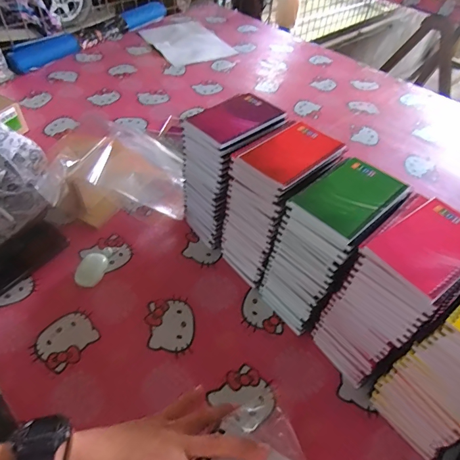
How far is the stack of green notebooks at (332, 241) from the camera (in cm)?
51.8
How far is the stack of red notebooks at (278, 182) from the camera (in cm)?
57.0
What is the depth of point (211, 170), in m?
0.567
